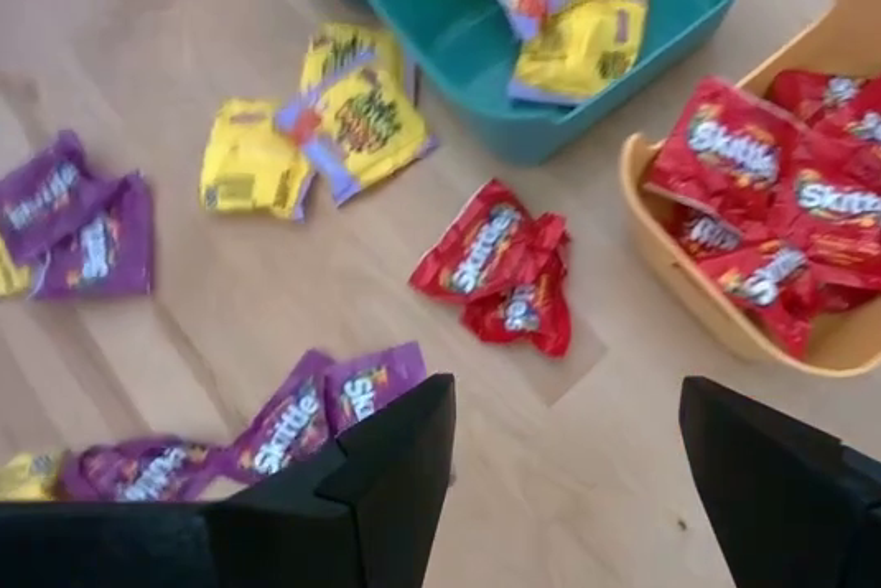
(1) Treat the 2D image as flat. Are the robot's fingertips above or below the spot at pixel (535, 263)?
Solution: below
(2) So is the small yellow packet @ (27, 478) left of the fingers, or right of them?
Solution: left
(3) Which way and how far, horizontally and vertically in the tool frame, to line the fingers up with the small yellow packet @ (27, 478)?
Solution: 28.0 cm to the left, then 13.8 cm down
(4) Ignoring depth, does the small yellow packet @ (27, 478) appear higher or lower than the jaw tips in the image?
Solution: lower
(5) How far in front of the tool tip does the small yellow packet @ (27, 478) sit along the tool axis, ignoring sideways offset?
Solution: 14.0 cm
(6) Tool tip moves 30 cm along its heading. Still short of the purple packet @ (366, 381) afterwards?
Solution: no
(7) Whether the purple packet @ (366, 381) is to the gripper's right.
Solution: no
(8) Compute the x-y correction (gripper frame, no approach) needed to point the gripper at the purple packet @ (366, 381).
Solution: 9.8 cm to the left, then 9.5 cm down
